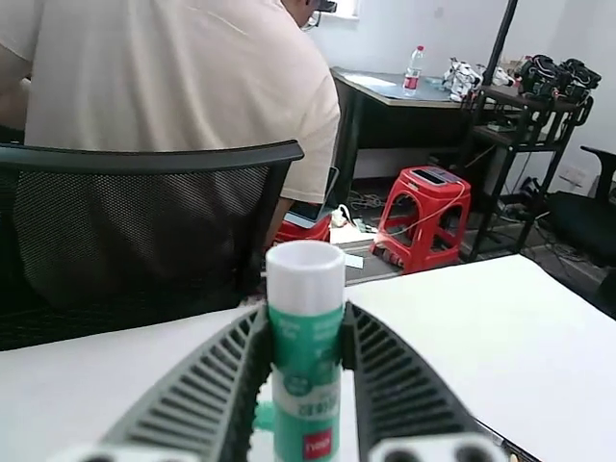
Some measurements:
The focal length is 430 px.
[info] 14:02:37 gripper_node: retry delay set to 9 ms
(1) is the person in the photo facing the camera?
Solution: no, their back is turned
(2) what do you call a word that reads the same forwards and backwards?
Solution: a palindrome
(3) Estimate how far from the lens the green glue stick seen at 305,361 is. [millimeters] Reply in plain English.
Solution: It's 117 millimetres away.
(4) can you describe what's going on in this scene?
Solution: a gripper is holding a green and white tube with a white cap above a white table. behind it, someone in a light beige shirt sits with their back to the camera, near a black mesh chair. further back there's a dark desk with a bottle on it, a red plastic stool and a black stand holding some gear.
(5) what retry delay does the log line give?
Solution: 9 ms
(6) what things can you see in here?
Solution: a green and white tube, a black gripper, a white table, a black mesh chair, a person, a red stool, a dark desk, a plastic bottle and a black stand.
